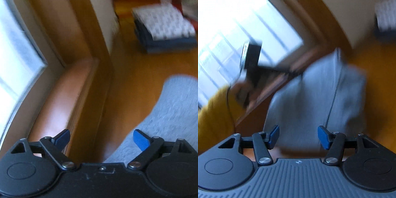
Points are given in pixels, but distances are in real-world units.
What distance is there between the point at (220,19) and the point at (249,97)?
about 456 mm

From the camera's point of view, is the point at (319,38) more than 200 mm away? Reply YES or NO.
YES

What's the depth to the point at (239,153)?
about 60 mm

Is it more than 700 mm from the camera to the point at (342,19)? Reply YES or NO.
NO

Report the point-to-point distance between the point at (321,37) and the point at (342,19).
about 144 mm

Let me know the depth of the point at (321,37).
about 446 mm

Is the point at (249,97) further away from the camera than the point at (220,19)? Reply YES or NO.
NO

distance camera the point at (234,67)
about 486 mm

